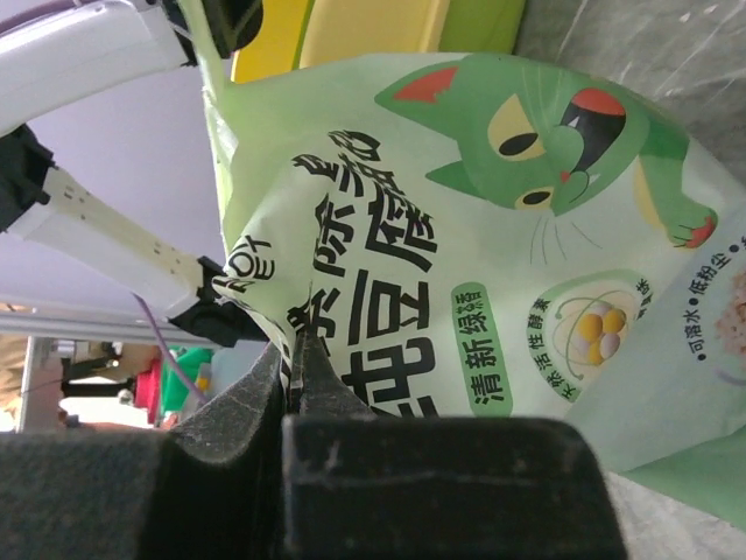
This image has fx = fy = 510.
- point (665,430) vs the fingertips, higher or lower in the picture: lower
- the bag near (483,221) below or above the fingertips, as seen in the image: above
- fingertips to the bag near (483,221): 8.0 cm
